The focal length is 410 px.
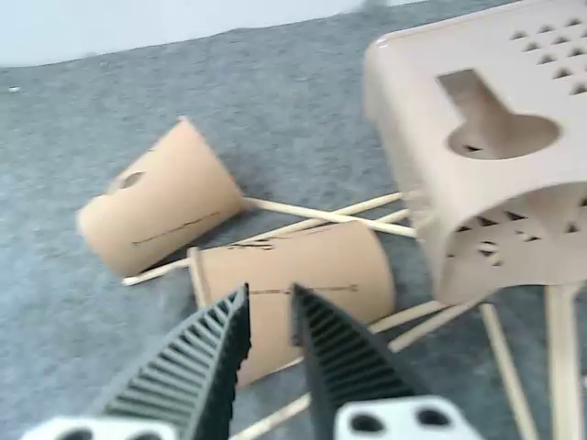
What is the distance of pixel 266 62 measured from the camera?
1.257 feet

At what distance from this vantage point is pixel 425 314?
22.7 cm

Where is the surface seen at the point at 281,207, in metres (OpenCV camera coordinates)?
(-0.007, -0.009, 0.280)

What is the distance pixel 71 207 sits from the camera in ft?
1.033

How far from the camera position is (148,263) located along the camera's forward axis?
0.825ft

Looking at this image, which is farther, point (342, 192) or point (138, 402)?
point (342, 192)

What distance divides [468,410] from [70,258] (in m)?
0.262

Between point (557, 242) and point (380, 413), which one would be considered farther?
point (557, 242)

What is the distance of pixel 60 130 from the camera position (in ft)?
1.233

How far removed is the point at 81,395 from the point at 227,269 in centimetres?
12.0

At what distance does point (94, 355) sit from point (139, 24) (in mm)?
367

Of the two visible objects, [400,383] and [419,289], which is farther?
[419,289]

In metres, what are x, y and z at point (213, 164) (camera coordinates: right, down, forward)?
(-0.046, -0.033, 0.242)

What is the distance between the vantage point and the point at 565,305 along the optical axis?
0.714 ft

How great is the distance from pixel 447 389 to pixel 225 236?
15.8 cm

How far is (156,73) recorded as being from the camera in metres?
0.405

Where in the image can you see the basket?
[495, 183]

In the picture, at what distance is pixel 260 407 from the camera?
0.701 ft
